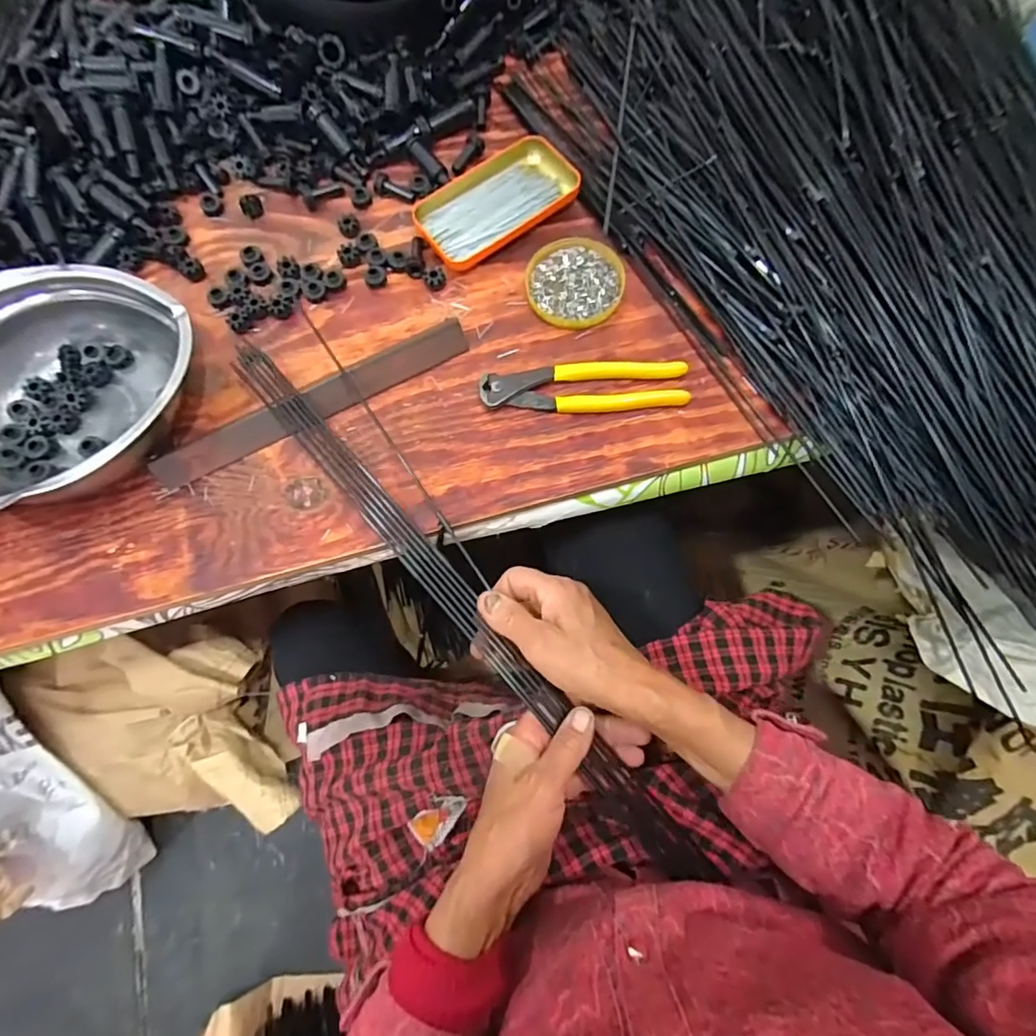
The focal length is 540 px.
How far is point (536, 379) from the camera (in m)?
0.429
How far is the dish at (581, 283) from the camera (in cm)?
46.4
